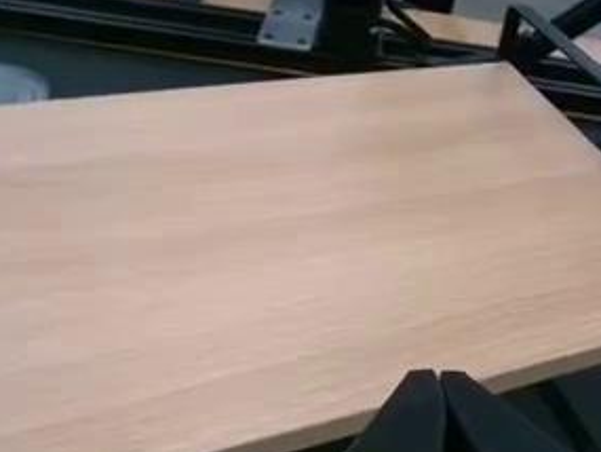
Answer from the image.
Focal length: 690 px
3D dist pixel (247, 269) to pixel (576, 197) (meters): 0.152
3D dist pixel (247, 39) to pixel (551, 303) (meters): 0.509
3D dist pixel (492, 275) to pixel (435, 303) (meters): 0.029
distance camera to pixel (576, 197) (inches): 11.6
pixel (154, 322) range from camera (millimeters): 223
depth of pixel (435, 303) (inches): 9.3
